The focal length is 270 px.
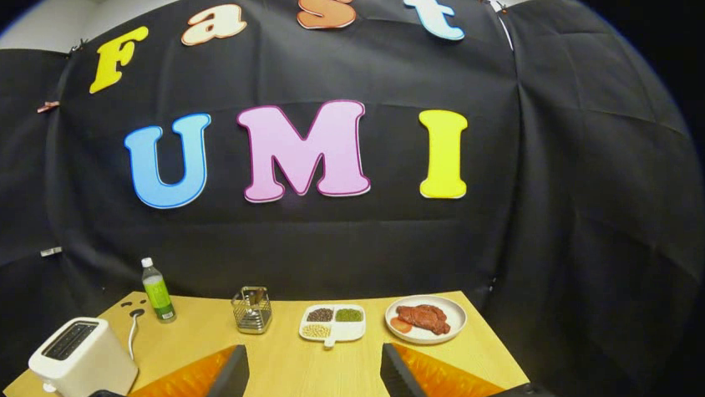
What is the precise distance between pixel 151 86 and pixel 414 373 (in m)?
1.089

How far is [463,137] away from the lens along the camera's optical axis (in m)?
0.799

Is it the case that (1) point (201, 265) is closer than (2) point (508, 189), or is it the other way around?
(1) point (201, 265)

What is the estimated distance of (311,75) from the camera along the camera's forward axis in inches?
29.09

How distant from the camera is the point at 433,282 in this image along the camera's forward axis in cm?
82.7

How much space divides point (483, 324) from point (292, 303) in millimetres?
531

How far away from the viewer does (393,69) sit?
0.761 metres

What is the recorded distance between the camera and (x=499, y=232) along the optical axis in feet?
2.771

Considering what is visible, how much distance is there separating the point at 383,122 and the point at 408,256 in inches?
18.08

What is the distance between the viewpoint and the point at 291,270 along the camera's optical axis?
780mm

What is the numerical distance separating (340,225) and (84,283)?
3.673 feet

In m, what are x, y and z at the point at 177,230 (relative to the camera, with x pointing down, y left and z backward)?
(0.099, 0.555, -0.743)

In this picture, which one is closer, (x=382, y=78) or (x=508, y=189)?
(x=382, y=78)

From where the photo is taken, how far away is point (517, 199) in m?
0.838

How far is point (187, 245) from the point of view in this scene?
29.49 inches

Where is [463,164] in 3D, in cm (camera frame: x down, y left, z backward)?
(-13.1, -34.6, -80.7)

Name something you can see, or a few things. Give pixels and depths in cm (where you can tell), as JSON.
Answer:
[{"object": "green-labelled bottle", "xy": [158, 291], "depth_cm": 55.4}, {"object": "white toaster", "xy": [82, 357]}, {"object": "metal holder", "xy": [251, 310], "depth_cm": 57.1}, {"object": "wooden table", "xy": [309, 386], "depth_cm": 38.1}]
